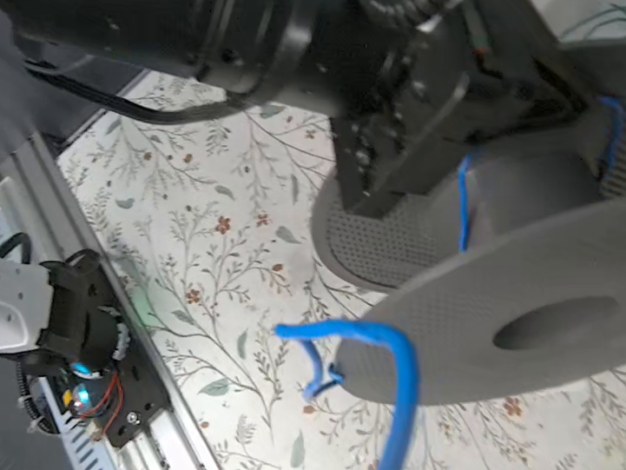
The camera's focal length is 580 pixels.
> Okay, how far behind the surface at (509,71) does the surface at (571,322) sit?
0.120 metres.
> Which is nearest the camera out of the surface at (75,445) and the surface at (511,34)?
The surface at (511,34).
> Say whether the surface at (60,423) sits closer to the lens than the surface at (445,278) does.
No.
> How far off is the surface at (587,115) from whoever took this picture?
0.238 metres.
